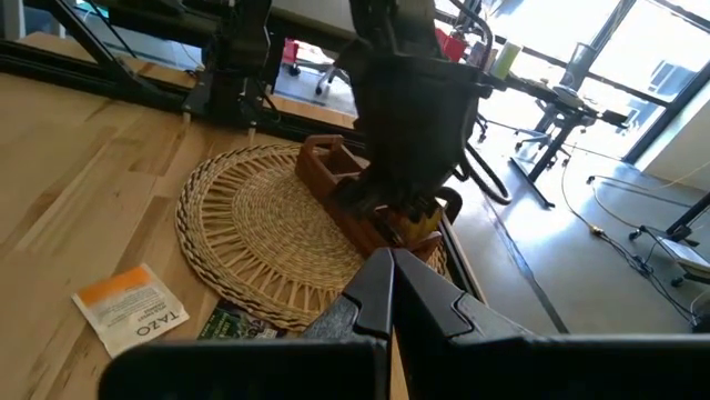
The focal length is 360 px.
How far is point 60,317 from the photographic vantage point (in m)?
0.30

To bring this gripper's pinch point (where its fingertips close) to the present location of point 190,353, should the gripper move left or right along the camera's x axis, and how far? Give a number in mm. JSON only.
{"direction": "left", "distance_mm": 27}

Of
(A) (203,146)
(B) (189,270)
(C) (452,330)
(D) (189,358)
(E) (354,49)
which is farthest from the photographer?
(A) (203,146)

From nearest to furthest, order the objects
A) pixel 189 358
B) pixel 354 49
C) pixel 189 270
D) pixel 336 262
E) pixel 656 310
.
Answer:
pixel 189 358 → pixel 354 49 → pixel 189 270 → pixel 336 262 → pixel 656 310

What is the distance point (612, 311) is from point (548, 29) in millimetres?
2765

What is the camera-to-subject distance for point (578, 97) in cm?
254.7

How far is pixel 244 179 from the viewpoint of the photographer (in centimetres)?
52.4

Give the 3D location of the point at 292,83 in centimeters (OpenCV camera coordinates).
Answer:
(-59.5, -102.1, 308.7)

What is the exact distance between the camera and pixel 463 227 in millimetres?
2284

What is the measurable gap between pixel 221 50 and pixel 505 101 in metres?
3.77

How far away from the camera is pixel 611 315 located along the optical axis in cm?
204.2

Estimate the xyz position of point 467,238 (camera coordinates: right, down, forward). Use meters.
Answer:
(0.652, 0.219, 2.207)

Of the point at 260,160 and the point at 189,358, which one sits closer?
the point at 189,358

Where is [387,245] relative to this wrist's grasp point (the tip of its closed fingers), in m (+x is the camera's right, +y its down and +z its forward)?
(0.023, 0.035, 0.344)

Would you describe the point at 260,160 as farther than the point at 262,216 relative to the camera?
Yes

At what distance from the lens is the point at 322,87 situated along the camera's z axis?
3.27 metres

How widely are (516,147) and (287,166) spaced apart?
143.98 inches

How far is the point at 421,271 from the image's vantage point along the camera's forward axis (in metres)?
0.09

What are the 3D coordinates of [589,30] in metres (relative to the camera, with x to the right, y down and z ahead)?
(2.271, -1.712, 3.540)

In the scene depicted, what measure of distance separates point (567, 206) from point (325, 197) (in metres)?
3.12

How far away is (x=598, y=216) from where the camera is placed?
3.09 m

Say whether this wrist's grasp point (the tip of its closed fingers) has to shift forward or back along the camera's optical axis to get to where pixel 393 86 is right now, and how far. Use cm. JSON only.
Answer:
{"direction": "forward", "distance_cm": 21.2}

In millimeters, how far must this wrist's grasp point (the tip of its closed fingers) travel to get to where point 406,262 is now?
16

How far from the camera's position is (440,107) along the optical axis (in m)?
0.31

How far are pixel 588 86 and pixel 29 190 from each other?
4.81m

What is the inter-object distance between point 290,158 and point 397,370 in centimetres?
38.0

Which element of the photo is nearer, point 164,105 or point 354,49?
point 354,49
